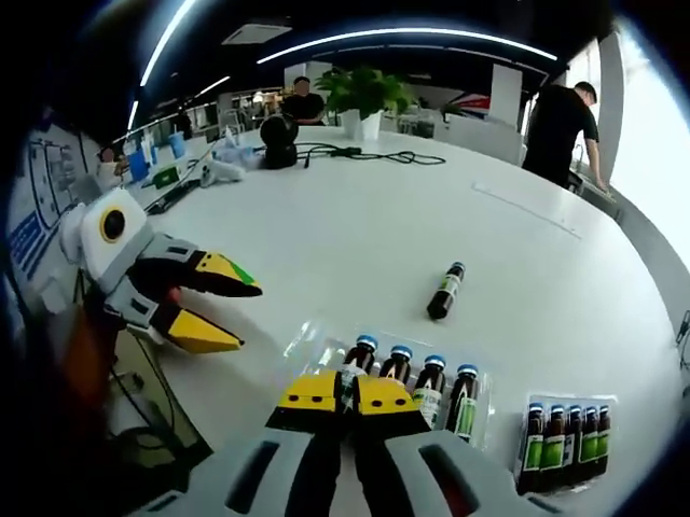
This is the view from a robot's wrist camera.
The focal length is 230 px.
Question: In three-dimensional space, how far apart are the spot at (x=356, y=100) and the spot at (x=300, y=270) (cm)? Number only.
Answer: 71.0

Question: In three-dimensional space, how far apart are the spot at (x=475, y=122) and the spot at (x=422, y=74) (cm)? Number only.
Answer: 486.0

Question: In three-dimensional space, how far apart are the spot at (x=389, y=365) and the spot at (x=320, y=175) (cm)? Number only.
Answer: 41.4

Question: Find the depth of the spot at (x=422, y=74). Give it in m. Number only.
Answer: 3.922

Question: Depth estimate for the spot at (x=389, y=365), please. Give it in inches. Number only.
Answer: 4.9

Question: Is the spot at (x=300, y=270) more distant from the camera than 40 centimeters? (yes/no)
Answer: no

